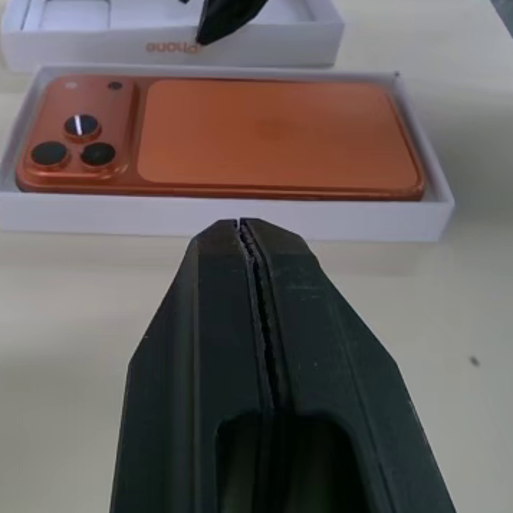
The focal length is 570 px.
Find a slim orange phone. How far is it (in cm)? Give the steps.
Location: (107, 134)
Edge pixels: (27, 132), (411, 142)
Apparent size = √((411 − 27)² + (142 − 132)²) = 384 px
True size ≈ 16.0 cm
Depth = focal length × true size / apparent size = 570 × 16.0 / 384 = 23.8 cm
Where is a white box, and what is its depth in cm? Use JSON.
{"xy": [46, 213], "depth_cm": 21.5}
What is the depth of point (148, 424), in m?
0.061
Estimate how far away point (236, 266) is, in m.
0.075
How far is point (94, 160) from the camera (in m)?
0.220
